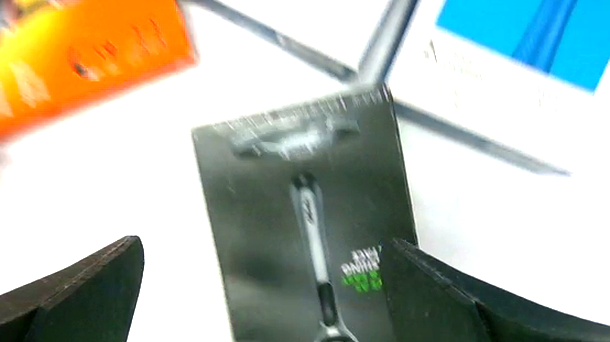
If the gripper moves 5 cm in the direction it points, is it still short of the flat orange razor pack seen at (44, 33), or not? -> Yep.
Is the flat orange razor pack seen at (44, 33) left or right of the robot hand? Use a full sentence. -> Compared with the jaws, the flat orange razor pack seen at (44, 33) is off to the left.
